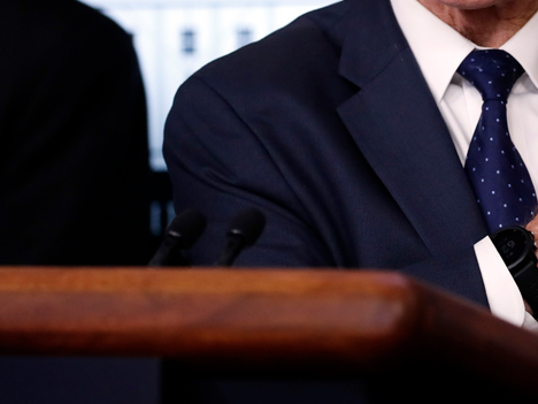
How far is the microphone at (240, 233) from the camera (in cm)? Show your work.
Opposite edges: (257, 209), (222, 266)
Physical size across the view ~ 4.2 cm
Size in pixels = sqrt((257 - 222)**2 + (266 - 209)**2) = 67 px
Focal length ~ 3900 px
Distance = focal length * physical size / size in pixels = 3900 * 4.2 / 67 = 244.5 cm
